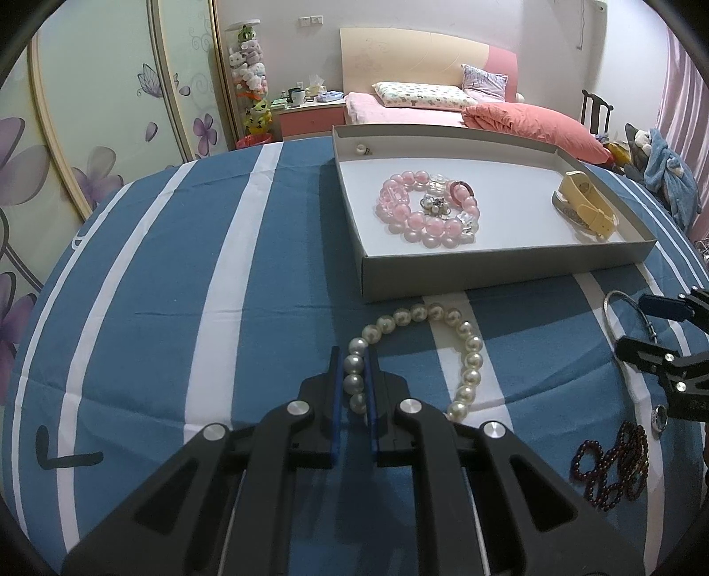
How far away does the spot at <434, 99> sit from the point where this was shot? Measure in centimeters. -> approximately 136.0 centimetres
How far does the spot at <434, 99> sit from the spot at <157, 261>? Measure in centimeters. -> approximately 179.6 centimetres
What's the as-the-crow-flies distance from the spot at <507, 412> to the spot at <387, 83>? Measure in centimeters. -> approximately 208.1 centimetres
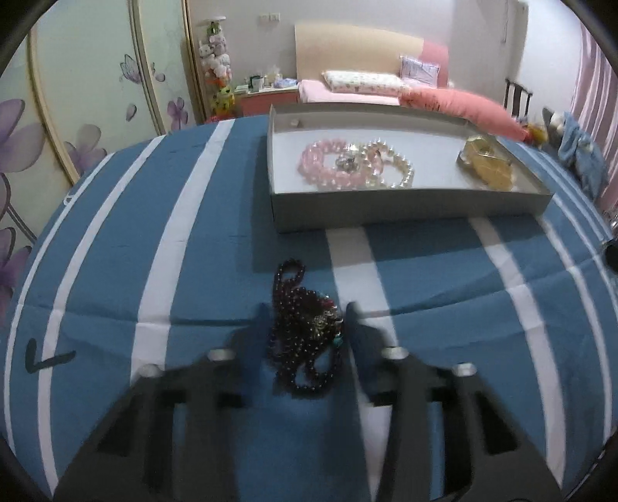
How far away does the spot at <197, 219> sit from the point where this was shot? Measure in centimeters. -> approximately 17.9 centimetres
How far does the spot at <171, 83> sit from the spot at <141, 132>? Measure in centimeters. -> approximately 53.4 centimetres
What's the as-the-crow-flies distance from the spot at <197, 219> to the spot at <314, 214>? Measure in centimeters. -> approximately 9.9 centimetres
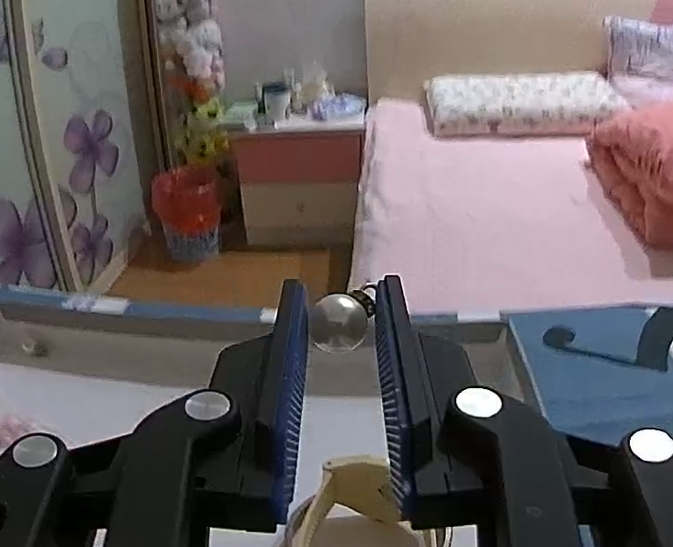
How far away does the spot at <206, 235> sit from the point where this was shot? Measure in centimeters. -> approximately 198.2 centimetres
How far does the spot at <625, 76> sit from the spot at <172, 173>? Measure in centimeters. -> approximately 172.8 centimetres
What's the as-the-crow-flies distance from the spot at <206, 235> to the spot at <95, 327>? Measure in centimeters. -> approximately 168.8 centimetres
